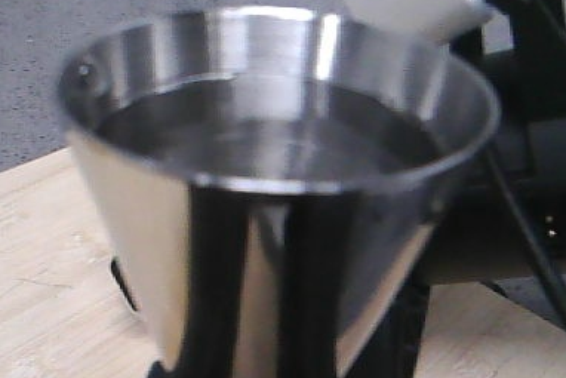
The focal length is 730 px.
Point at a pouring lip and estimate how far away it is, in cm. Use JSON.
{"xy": [378, 183], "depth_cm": 6.3}
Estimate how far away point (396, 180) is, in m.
0.06
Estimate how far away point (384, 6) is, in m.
0.15
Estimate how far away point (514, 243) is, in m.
0.19
